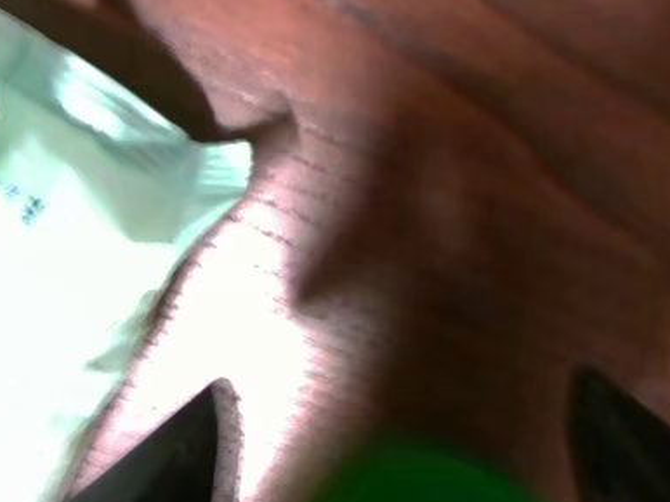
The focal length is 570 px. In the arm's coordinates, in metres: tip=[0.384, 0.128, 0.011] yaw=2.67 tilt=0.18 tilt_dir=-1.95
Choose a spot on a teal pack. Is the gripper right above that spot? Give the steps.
Teal pack: at (33, 197)
Spot straight below the gripper: (393, 358)
Gap right in the image ≈ -0.051 m
Gap up in the image ≈ 0.039 m
Image right, in the arm's axes = (cos(yaw), sin(yaw)) = (cos(2.67), sin(2.67)) = (-0.891, 0.454)
Image up, in the arm's axes = (-sin(yaw), cos(yaw)) = (-0.454, -0.891)
Move = gap right · image right + gap up · image up = -0.051 · (-0.891, 0.454) + 0.039 · (-0.454, -0.891) = (0.028, -0.058) m
Goal = tip + move = (0.384, 0.128) + (0.028, -0.058) = (0.412, 0.070) m
Distance to move = √(0.028² + (-0.058)²) = 0.064 m
Lined up (within 0.02 m)? 0.064 ≥ 0.02, so no
